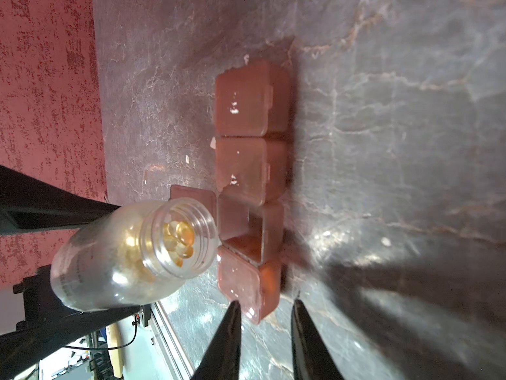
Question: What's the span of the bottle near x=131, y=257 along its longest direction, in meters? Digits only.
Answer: 0.090

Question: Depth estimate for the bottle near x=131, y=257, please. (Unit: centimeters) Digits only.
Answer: 10.0

